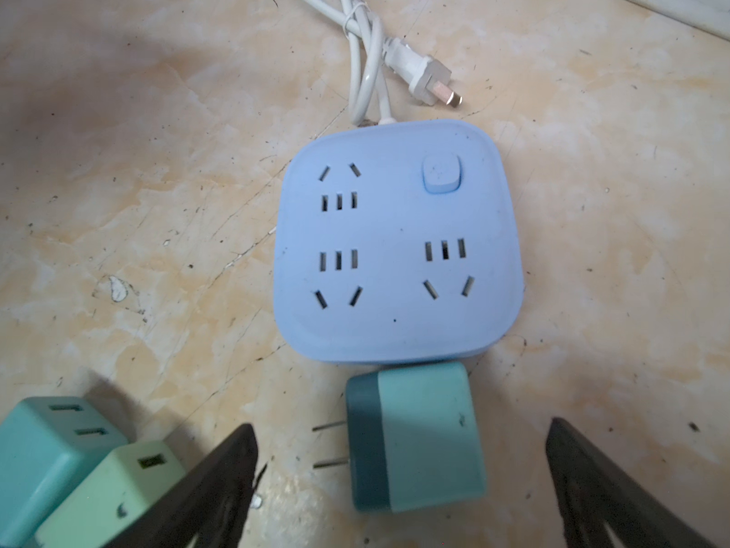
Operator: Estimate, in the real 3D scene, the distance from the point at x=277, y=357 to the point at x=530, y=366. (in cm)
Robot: 11.4 cm
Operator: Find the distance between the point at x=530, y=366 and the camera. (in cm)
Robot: 12.5 cm
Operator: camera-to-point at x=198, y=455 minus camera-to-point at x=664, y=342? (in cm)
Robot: 2.7 cm
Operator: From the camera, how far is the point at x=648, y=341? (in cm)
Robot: 11.8 cm
